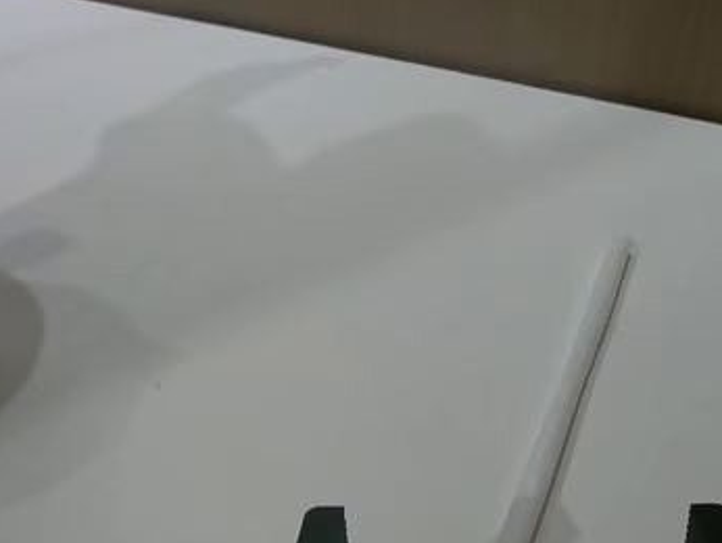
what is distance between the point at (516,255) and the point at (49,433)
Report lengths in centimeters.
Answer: ~17.2 centimeters
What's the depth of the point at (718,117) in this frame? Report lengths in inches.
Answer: The depth is 15.0 inches.
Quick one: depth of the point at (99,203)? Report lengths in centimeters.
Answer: 34.0 centimeters, roughly.
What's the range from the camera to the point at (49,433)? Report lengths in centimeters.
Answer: Maybe 25.4 centimeters.
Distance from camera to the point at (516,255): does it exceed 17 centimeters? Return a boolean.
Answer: true
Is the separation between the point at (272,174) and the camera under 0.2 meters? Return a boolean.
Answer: false
